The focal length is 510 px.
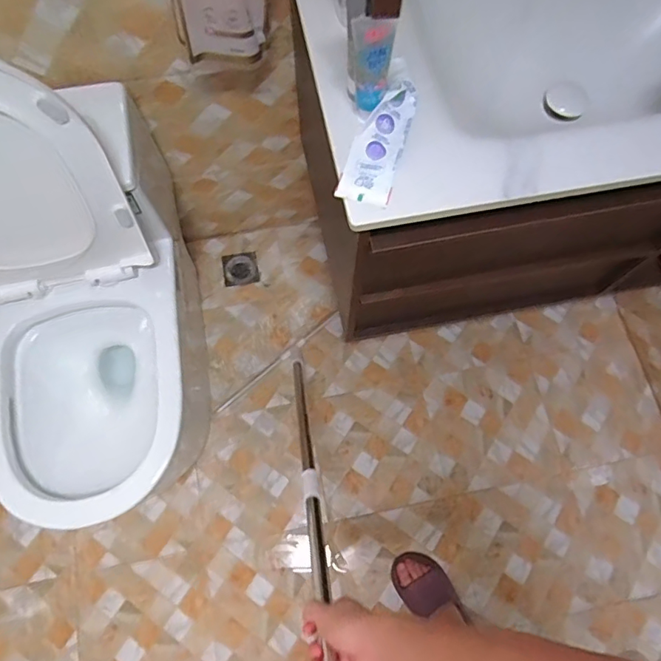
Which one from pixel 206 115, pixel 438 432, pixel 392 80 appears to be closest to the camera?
pixel 392 80

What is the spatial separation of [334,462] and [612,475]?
681mm

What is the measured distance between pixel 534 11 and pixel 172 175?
0.785 m

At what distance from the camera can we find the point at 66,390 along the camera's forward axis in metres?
1.044

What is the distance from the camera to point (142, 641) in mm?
1147

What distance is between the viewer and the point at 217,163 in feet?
3.843

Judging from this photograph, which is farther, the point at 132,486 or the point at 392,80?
the point at 132,486

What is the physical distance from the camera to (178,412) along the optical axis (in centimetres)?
93.7

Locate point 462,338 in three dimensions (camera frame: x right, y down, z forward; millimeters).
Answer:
(355, 21, 1368)

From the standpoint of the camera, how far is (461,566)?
118.1 centimetres

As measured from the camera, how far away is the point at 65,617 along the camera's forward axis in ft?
3.828

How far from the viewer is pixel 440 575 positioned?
1175 millimetres

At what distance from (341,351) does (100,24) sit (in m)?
0.851

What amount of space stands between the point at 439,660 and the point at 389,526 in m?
0.819

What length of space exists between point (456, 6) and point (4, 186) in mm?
728

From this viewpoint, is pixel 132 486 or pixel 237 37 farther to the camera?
pixel 132 486

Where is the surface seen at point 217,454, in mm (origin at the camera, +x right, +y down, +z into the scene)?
(-280, 308, 1263)

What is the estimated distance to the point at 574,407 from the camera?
129.6 centimetres

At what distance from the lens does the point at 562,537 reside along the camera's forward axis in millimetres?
1198

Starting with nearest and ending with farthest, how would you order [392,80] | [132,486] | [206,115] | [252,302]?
[392,80] < [132,486] < [206,115] < [252,302]

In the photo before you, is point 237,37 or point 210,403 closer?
point 237,37

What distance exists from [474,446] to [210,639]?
75.5 centimetres

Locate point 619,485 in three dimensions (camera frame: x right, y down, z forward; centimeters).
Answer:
(70.2, 37.7, 123.7)
